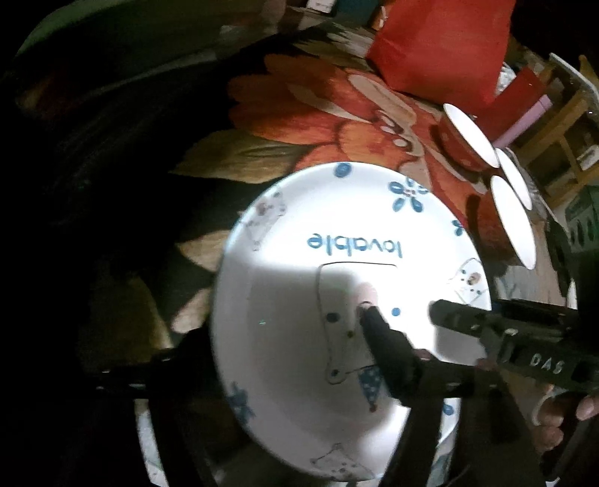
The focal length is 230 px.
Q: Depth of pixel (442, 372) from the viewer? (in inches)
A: I'd estimate 2.5 in.
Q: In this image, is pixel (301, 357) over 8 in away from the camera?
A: no
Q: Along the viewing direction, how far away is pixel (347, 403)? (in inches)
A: The camera is 4.3 in from pixel (347, 403).
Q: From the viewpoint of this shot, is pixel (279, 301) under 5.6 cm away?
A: no
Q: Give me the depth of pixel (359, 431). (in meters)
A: Its depth is about 0.101 m.
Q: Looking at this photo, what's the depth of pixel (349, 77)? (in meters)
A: Around 0.254 m.
